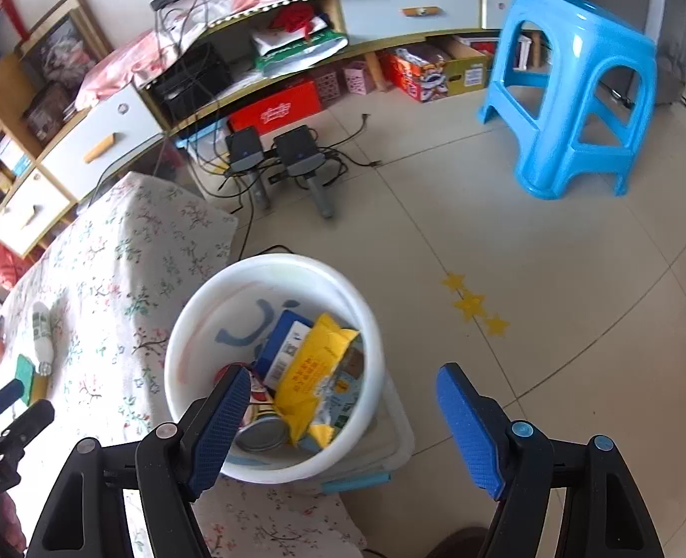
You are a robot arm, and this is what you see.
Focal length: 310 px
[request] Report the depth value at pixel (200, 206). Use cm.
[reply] Approximately 48.5 cm.
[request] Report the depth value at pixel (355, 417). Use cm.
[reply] Approximately 19.3 cm.
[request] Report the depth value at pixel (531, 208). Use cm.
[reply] Approximately 60.0 cm.
